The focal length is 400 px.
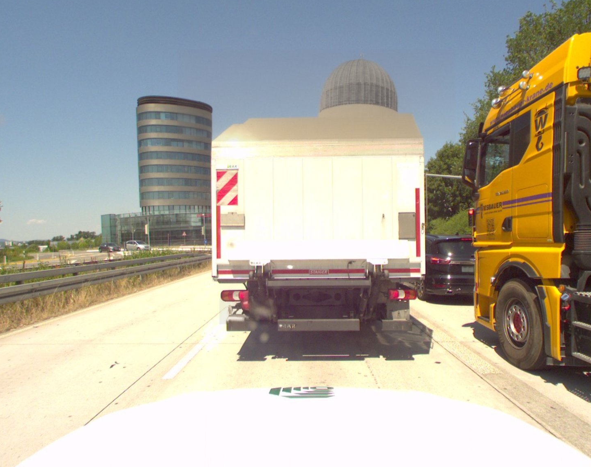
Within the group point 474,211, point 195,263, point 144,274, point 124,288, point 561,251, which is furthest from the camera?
point 195,263

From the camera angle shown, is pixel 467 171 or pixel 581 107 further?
pixel 467 171

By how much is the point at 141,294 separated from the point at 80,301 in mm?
2138

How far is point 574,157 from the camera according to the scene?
13.1ft

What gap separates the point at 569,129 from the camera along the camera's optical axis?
4.00 meters

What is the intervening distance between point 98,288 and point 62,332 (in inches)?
194

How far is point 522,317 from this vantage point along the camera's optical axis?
4542 mm

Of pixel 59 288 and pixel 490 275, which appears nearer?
pixel 490 275

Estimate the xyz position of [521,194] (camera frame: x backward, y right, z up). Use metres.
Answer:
(-4.63, 2.63, 0.44)

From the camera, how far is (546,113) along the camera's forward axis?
423cm

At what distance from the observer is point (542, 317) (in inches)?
163

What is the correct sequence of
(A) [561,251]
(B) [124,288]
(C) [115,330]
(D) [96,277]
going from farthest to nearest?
(B) [124,288], (D) [96,277], (C) [115,330], (A) [561,251]

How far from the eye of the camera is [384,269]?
15.7ft

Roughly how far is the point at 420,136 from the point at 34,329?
23.3 feet

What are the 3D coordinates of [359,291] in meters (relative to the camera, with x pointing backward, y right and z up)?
(-6.73, 1.08, -0.98)

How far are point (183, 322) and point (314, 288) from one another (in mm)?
3371

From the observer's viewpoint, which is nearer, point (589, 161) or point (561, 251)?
point (589, 161)

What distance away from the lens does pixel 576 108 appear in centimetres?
400

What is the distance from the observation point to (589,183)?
3981 mm

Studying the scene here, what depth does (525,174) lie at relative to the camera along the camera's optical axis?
4.55m

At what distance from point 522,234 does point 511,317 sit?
3.43ft

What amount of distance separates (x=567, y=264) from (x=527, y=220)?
0.61m

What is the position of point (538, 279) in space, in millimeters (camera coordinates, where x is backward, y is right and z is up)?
(-4300, 2642, -499)
